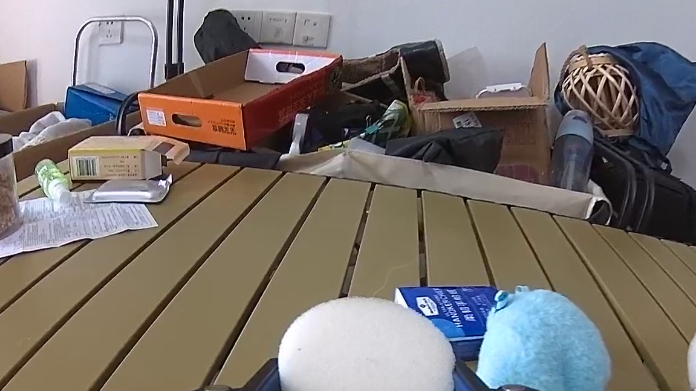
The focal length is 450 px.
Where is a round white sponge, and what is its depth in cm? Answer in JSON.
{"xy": [364, 381], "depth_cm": 12.2}
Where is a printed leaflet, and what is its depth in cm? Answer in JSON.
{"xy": [62, 226], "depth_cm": 37.0}
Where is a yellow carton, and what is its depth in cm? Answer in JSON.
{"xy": [123, 157], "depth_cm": 48.4}
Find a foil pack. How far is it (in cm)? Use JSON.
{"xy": [129, 193], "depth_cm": 44.5}
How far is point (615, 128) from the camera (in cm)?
88.4
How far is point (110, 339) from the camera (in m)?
0.248
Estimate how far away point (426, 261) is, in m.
0.402
